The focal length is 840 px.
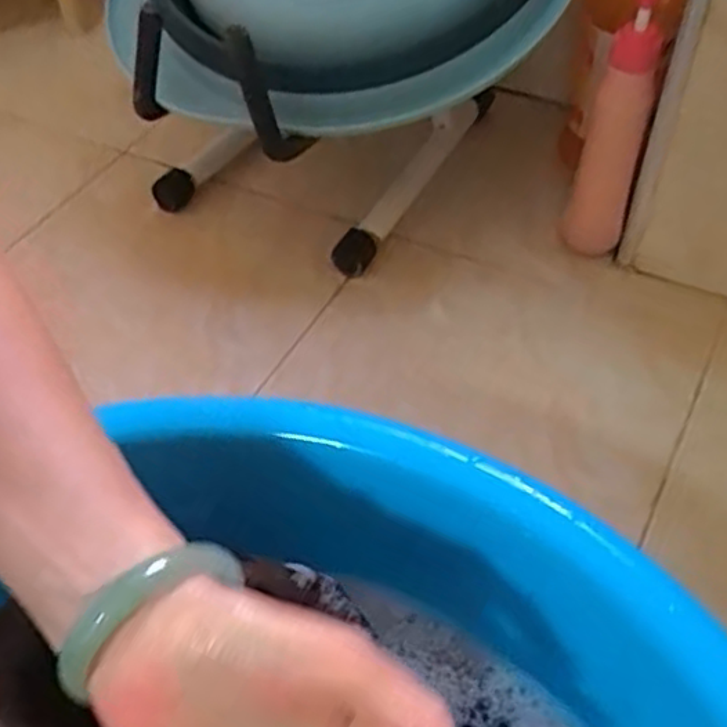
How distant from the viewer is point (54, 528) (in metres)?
0.268

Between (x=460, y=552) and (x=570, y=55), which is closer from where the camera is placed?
(x=460, y=552)

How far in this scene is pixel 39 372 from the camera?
293 millimetres

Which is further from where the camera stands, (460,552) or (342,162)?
(342,162)

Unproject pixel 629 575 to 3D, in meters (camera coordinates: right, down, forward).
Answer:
(0.110, 0.088, 0.343)

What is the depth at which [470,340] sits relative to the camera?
2.201 feet

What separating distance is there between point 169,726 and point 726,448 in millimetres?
465

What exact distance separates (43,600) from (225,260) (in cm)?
51.8

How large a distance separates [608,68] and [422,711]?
0.548 metres

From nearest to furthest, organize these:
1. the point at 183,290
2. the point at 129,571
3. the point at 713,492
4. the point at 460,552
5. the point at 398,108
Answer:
the point at 129,571 → the point at 460,552 → the point at 713,492 → the point at 398,108 → the point at 183,290

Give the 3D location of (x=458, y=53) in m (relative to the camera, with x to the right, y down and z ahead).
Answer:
(0.067, -0.220, 0.618)

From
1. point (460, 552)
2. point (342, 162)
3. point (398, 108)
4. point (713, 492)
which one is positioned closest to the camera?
point (460, 552)

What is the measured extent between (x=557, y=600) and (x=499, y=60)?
0.407m

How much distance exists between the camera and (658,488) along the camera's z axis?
567mm

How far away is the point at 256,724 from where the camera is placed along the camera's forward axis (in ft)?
0.834

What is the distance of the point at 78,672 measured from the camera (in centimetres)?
26.2

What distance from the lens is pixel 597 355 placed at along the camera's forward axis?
65.6cm

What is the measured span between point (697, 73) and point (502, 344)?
231 mm

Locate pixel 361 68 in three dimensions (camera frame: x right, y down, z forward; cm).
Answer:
(-0.2, -21.3, 62.8)

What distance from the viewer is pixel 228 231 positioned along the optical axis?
0.787 m

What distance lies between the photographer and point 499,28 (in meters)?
0.612

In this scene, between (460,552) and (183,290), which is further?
(183,290)

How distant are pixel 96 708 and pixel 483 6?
53.7 centimetres
